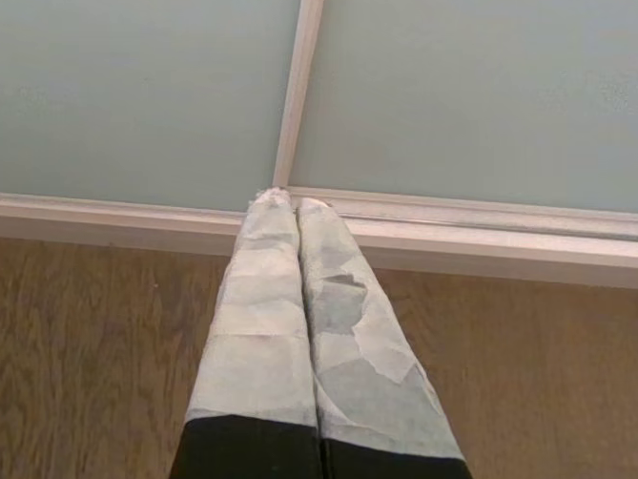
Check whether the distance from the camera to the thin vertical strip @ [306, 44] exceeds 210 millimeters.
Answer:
yes
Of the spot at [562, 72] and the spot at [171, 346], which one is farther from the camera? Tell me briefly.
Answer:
The spot at [171, 346] is further away.
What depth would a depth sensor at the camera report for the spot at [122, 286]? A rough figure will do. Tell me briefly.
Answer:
It's roughly 699 millimeters from the lens.
